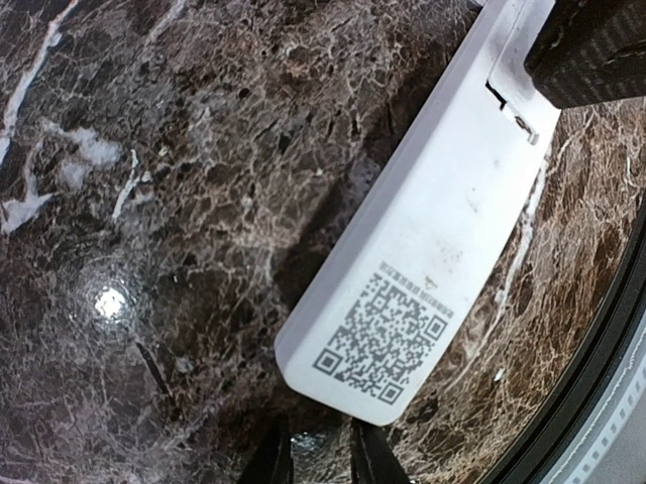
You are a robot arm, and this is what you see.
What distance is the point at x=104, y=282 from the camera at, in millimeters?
The point at x=104, y=282 sits about 80 millimeters away.
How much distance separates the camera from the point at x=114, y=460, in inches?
Roughly 3.3 inches.
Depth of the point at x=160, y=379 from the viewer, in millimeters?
Around 86 millimeters.
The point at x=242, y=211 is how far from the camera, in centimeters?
I'd estimate 8.7 centimeters.
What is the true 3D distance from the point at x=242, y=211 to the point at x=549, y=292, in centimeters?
It's about 12.0 centimeters.
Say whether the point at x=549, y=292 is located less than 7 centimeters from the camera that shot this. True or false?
False.
